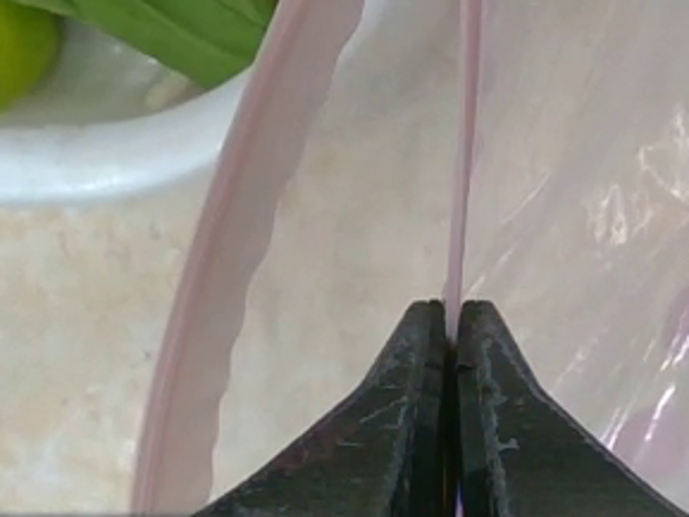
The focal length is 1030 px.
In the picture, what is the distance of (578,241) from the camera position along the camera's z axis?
35.6 centimetres

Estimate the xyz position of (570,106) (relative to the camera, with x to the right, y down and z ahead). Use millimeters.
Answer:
(80, -54, 353)

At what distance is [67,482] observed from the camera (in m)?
0.424

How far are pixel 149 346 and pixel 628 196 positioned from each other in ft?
0.627

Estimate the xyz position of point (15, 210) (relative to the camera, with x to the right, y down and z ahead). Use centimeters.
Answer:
(-12.9, -2.0, 43.0)

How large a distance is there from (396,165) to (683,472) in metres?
0.148

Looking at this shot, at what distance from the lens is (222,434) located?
0.403 metres

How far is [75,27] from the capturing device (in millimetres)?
423

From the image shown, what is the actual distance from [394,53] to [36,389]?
193 millimetres

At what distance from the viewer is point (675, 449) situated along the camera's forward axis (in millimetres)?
346

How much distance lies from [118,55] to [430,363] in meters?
0.327

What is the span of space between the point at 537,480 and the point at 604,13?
293mm

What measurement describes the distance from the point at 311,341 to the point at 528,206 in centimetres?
9.6

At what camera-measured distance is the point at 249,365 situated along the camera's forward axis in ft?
1.309

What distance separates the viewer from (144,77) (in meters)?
0.413

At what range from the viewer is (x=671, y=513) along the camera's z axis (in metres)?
0.075

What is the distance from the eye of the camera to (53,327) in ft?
1.395

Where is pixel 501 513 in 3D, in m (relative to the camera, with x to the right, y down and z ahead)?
(0.012, 0.019, 0.077)
